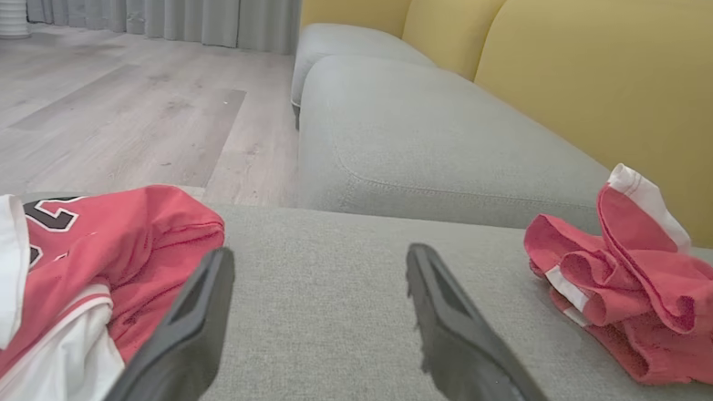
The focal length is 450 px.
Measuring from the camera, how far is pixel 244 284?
0.31 m

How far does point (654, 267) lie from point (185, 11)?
3.75m

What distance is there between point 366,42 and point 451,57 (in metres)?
0.40

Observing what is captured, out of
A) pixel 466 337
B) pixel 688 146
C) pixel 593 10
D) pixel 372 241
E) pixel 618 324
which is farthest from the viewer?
pixel 593 10

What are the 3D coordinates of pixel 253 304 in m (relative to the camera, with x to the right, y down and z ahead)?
(-0.070, 0.071, 0.294)

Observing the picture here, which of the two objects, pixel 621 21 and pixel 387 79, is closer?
pixel 621 21

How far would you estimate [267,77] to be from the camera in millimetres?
2765

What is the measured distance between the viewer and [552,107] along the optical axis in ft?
3.86

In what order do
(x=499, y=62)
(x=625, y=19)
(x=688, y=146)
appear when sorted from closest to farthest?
(x=688, y=146), (x=625, y=19), (x=499, y=62)

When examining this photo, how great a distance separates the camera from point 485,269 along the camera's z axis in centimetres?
39.1

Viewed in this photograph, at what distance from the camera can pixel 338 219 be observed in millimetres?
454

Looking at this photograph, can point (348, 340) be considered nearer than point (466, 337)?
No

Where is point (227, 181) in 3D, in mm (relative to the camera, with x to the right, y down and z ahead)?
(-390, -57, 1322)

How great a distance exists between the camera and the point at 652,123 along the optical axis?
2.821ft

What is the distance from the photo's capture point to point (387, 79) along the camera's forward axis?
1.21 metres

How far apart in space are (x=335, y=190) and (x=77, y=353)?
1.635ft

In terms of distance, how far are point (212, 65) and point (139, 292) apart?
282.0 cm

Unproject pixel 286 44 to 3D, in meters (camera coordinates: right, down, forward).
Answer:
(-0.568, -1.263, 3.620)

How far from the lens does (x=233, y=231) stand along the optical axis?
0.39 meters

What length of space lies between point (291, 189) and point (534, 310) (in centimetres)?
107.9

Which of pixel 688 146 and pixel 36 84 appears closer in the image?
pixel 688 146

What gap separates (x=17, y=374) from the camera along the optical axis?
195 mm

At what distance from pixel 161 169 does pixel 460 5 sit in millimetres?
1339
